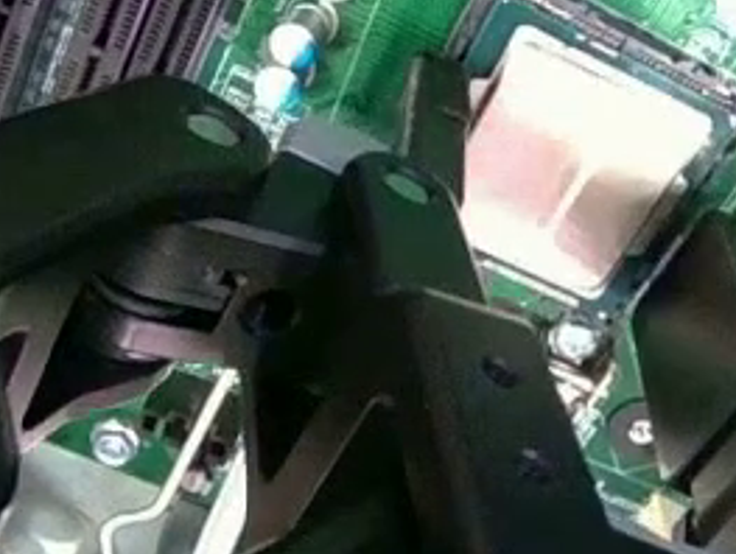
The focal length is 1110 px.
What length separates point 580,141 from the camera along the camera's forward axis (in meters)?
0.150

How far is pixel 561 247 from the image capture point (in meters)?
0.159

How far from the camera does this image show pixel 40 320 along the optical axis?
0.093 metres

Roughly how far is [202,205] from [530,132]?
6.0cm

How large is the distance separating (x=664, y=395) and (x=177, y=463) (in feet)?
0.286

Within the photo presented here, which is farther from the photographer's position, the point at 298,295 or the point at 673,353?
the point at 673,353

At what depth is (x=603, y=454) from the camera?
0.185 meters

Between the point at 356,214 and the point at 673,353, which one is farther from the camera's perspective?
the point at 673,353

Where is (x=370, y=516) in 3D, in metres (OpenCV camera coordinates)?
(0.000, 0.017, 0.080)

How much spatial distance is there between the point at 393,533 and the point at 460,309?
0.023m

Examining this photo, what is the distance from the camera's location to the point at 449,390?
0.278 ft

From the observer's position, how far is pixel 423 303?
0.308 ft

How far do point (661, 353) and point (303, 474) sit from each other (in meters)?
0.065

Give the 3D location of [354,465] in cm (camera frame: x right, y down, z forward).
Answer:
(-0.1, 1.6, 9.3)

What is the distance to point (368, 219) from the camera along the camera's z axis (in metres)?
0.108

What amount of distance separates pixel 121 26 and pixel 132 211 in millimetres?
60

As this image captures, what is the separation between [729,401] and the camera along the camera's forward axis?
0.419ft

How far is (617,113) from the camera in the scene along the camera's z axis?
0.484 feet

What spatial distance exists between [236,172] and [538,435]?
0.131 ft

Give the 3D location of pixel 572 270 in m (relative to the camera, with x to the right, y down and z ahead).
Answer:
(0.030, -0.001, 0.161)
